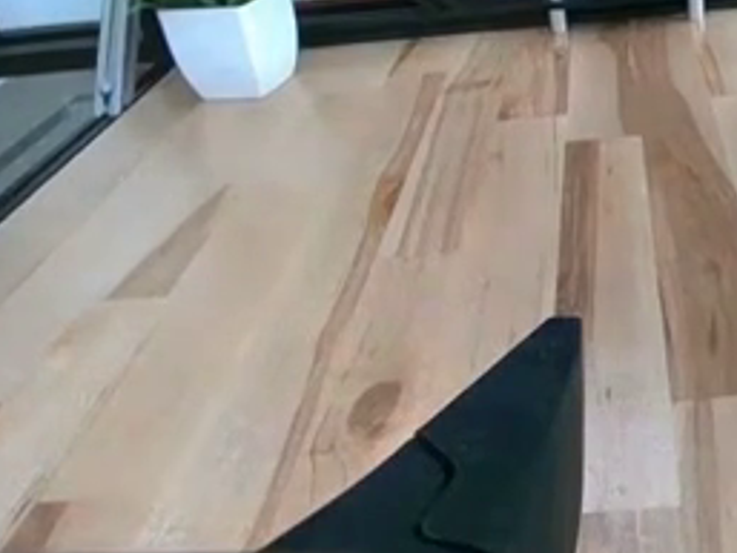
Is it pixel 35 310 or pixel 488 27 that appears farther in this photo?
pixel 488 27

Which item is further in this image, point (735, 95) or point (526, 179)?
point (735, 95)

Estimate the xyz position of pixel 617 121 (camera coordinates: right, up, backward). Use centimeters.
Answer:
(14.6, 9.1, -53.4)

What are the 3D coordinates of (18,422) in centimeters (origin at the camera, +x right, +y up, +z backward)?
(-12.9, -5.5, -41.1)

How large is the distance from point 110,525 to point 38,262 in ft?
0.711

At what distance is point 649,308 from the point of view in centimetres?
37.8

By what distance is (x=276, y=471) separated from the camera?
0.349 metres

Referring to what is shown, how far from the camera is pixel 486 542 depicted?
0.202 ft

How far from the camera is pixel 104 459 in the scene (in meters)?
0.379

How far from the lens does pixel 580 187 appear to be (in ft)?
1.569

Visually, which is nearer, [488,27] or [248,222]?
[248,222]

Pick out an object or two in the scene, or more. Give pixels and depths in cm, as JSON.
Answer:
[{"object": "white pot", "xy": [227, 41], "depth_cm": 65.2}]

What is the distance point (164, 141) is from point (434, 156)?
18.9 centimetres

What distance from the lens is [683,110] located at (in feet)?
1.744

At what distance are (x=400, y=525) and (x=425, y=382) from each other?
309mm

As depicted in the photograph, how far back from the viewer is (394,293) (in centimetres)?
43.1

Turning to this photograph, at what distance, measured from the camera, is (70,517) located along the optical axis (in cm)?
35.6

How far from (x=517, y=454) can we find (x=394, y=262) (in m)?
0.381
